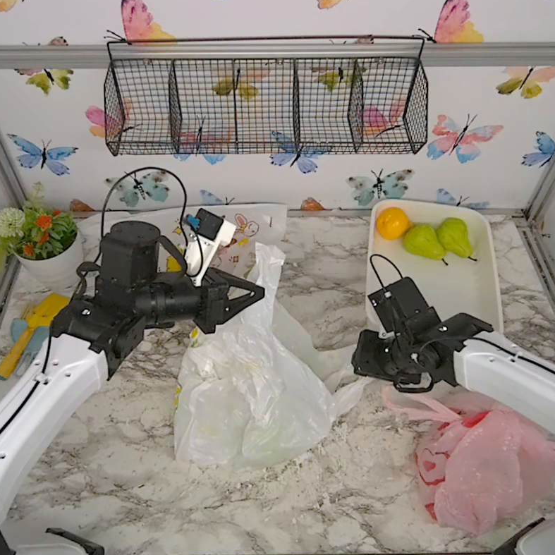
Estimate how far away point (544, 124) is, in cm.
108.8
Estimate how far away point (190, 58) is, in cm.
93.7
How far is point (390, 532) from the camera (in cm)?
80.8
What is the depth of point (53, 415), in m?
0.491
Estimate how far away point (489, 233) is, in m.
1.108
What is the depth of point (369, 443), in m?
0.897
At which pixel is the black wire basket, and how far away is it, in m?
(329, 94), 0.999 m
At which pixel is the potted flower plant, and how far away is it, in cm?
(41, 238), 98.5 cm
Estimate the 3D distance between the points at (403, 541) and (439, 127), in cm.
78.1
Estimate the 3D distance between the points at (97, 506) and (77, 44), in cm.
78.6
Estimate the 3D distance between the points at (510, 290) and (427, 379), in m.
0.292
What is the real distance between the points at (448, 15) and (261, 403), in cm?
73.3
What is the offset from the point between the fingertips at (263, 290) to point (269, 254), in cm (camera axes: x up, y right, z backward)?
5.1, 0.9, -3.7
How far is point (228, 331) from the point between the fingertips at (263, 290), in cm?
8.2
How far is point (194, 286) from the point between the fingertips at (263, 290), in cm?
10.8
